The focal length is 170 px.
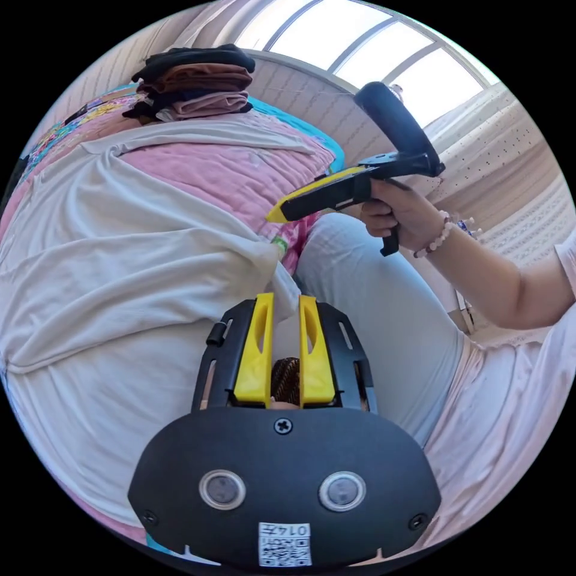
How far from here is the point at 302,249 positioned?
0.319 metres

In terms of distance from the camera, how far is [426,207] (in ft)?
0.453

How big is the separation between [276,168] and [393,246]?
0.290m

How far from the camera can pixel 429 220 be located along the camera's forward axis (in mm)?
146

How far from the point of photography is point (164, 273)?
13.8 cm

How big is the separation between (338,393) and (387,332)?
20.3 centimetres

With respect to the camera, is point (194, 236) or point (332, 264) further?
point (332, 264)

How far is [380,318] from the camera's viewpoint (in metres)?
0.232

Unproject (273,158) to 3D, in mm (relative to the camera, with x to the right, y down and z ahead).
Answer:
(-40, -322, 323)

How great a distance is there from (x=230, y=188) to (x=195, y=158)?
0.109 meters

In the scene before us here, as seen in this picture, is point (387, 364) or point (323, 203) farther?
point (387, 364)

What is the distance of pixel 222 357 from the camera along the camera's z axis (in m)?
0.073

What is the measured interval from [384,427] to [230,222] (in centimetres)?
23.5

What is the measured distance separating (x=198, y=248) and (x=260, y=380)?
0.163 metres

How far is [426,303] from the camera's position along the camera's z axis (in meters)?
0.209

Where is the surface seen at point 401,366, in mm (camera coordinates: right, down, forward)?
(161, 105, 201)

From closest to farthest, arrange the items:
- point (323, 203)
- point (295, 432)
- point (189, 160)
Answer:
point (295, 432), point (323, 203), point (189, 160)

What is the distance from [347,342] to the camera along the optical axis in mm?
84

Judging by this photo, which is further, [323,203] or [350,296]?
[350,296]

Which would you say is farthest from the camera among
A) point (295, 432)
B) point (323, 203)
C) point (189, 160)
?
point (189, 160)

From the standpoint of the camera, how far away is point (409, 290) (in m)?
0.222

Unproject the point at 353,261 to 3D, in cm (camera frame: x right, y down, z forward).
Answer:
(10.3, -5.3, 26.4)

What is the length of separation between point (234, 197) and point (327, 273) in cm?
19.5
